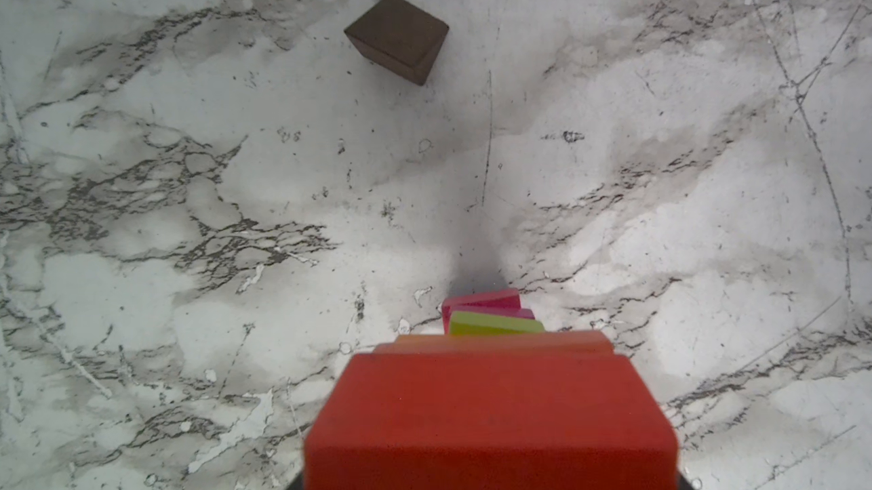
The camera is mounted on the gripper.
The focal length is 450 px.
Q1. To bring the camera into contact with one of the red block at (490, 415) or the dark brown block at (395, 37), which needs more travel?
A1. the dark brown block

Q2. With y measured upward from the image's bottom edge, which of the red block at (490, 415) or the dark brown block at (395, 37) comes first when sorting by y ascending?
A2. the red block

